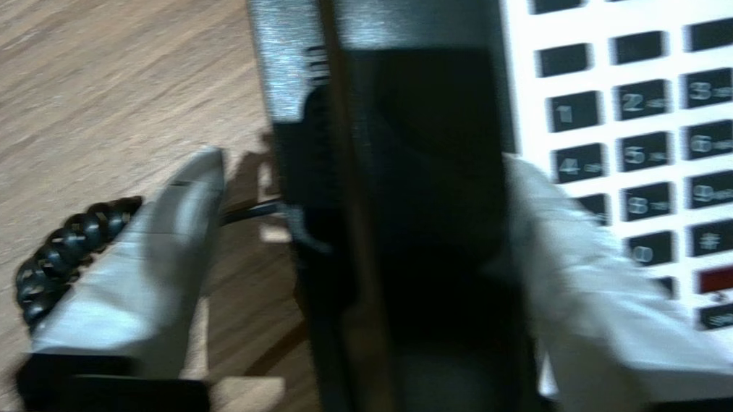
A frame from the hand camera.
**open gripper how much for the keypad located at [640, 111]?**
10 mm

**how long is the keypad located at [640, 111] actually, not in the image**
15 mm

